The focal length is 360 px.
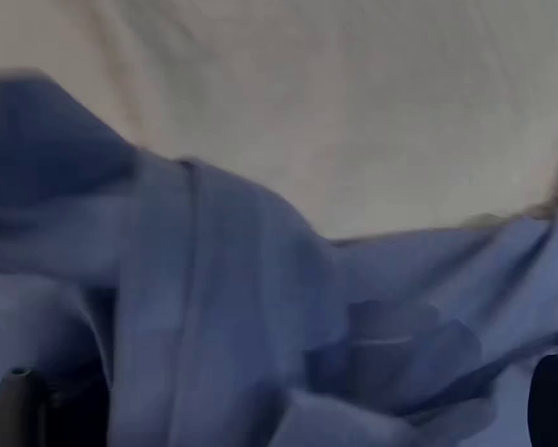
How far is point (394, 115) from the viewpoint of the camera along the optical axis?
14.9 centimetres

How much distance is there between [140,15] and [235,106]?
58 millimetres

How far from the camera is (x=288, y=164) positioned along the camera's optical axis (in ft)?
0.459

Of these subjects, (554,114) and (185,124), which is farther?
(554,114)

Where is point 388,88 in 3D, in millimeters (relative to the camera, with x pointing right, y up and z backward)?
(48, 60, -149)

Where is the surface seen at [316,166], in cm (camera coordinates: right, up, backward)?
(1.5, 2.2, -14.2)

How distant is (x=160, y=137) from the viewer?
13.2cm

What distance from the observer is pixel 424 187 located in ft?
0.490

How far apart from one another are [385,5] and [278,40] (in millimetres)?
64

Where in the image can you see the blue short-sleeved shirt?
[236,315]

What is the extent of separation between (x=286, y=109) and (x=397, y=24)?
0.076 m

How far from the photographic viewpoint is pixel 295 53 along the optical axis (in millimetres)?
142

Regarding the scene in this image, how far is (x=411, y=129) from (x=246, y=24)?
8.6 cm

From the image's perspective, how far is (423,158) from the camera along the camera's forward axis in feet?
0.494

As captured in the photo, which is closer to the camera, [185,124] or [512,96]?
[185,124]

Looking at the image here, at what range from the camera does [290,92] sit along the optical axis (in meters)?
0.141

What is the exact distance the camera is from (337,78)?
0.145 metres
